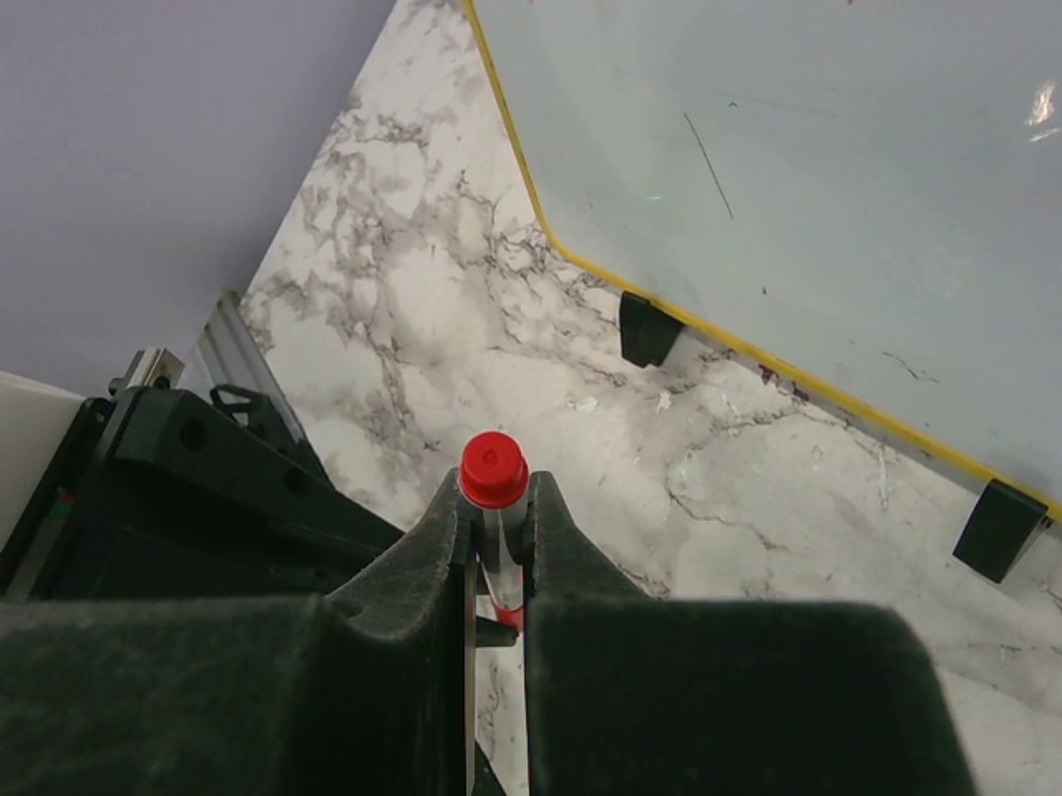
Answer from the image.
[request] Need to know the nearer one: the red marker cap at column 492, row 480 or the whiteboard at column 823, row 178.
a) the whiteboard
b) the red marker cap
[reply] b
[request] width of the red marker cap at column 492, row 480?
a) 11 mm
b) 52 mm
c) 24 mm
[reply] a
